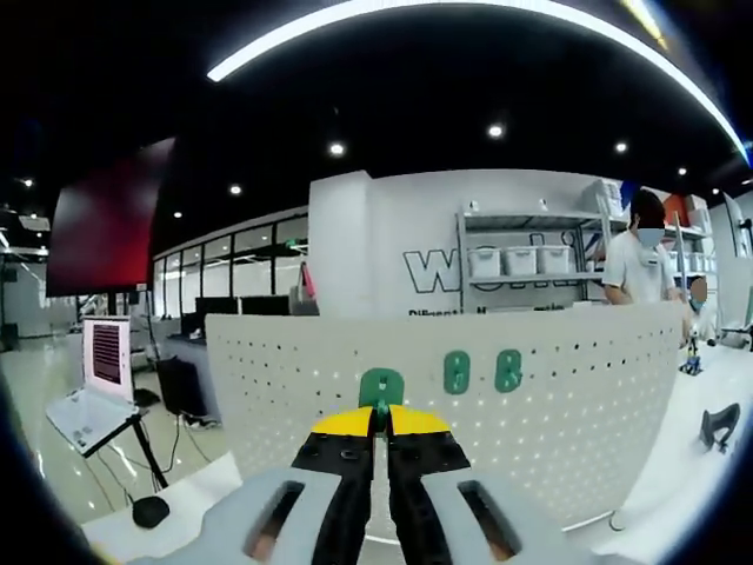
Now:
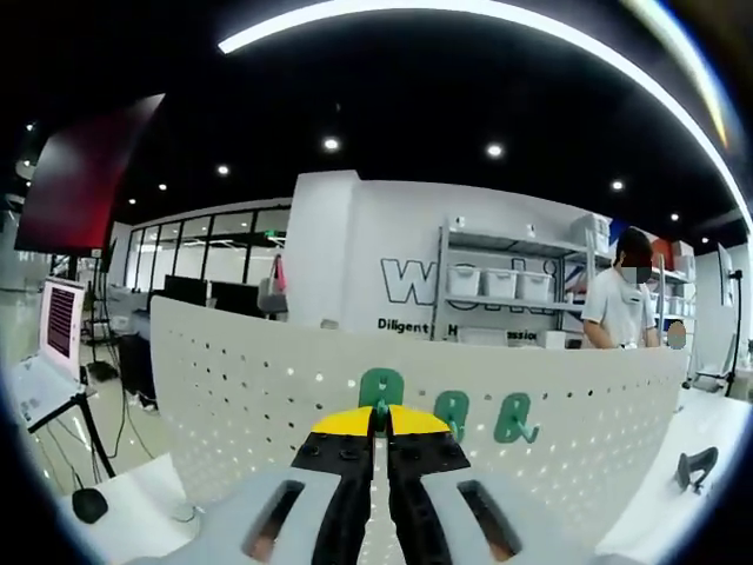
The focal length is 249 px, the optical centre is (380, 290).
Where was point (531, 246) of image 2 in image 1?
[546, 220]
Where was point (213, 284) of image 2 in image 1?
[243, 299]
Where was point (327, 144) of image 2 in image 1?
[333, 149]
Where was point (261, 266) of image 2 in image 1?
[288, 276]
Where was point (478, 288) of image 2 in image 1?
[500, 269]
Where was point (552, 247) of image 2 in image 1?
[566, 218]
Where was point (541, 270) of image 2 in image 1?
[560, 242]
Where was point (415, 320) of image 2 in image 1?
[444, 307]
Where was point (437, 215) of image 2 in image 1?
[451, 203]
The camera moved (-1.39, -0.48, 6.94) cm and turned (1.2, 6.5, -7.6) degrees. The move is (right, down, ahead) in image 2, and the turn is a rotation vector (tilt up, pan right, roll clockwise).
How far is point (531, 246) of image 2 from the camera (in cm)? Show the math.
In image 1: (546, 220)
Lens distortion: too large to triangulate
Depth by eye ≈ 204.7 cm
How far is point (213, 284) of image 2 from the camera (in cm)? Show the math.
In image 1: (243, 299)
Lens distortion: too large to triangulate
Depth by eye ≈ 323.3 cm
